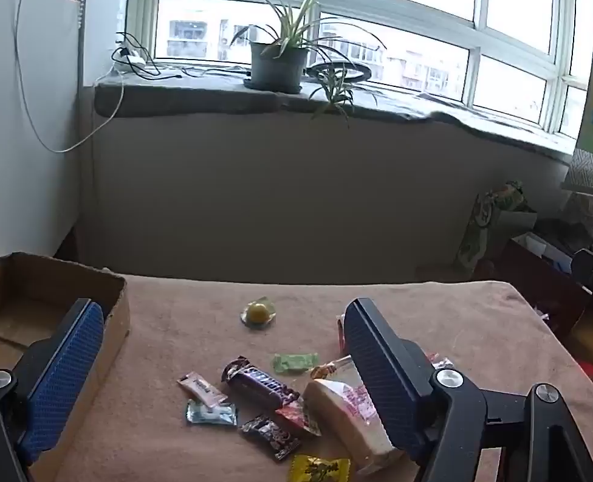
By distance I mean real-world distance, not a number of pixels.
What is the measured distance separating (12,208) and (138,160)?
368 millimetres

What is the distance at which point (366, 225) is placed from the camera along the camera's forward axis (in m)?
1.005

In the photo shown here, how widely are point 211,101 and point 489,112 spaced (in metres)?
1.593

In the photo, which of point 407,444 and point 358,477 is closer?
point 407,444

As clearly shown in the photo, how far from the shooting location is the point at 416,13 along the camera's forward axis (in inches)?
57.11

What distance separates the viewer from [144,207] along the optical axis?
0.847 meters

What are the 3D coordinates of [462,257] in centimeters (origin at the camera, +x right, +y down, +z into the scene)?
(54.0, 6.2, 112.5)

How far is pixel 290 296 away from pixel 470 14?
1.853 m

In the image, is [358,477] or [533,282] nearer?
[358,477]

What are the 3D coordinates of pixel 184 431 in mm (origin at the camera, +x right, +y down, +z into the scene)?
(-89, 169, 287)

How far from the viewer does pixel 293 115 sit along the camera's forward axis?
81.8 cm

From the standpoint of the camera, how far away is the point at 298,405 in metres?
0.318

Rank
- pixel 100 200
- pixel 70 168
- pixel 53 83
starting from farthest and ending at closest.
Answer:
pixel 100 200 → pixel 70 168 → pixel 53 83

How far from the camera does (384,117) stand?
868 millimetres

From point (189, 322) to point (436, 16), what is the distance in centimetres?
176.1

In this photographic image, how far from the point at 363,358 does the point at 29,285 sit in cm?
41.5

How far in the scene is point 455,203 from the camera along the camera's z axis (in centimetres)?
104.9

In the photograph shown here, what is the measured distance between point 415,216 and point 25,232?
37.65 inches

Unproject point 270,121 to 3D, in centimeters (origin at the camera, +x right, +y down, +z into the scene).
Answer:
(-5.5, -26.8, 81.3)

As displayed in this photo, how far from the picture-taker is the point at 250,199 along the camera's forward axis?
89.1 centimetres

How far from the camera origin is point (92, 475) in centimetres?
22.0

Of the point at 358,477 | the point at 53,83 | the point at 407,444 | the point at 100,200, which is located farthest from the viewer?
the point at 100,200
